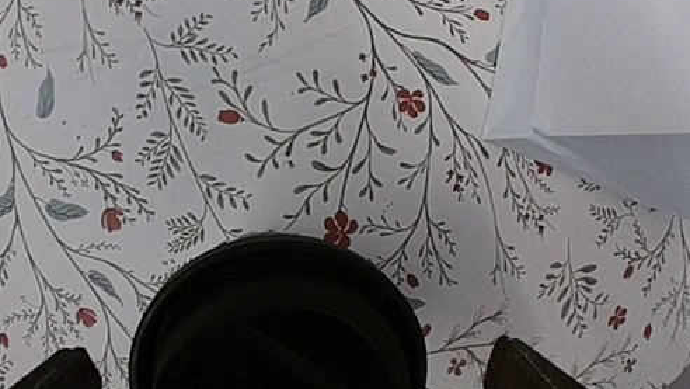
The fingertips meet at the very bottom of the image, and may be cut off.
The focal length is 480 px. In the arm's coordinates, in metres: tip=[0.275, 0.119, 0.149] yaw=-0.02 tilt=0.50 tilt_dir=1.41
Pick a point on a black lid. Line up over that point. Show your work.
Black lid: at (278, 357)
Spot straight below the gripper: (282, 345)
Offset right in the picture ≈ -0.002 m
Offset up in the picture ≈ -0.003 m
Picture right, in the arm's axes = (cos(yaw), sin(yaw)) = (cos(-0.02), sin(-0.02)) = (1.000, -0.020)
Picture up, in the arm's axes = (-sin(yaw), cos(yaw)) = (0.020, 1.000)
Move = offset right · picture right + offset up · picture up = -0.002 · (1.000, -0.020) + (-0.003) · (0.020, 1.000) = (-0.002, -0.003) m
New position = tip + move = (0.275, 0.119) + (-0.002, -0.003) = (0.273, 0.116) m
Distance to move = √((-0.002)² + (-0.003)²) = 0.004 m
Already lined up (within 0.02 m)? 0.004 < 0.02, so yes
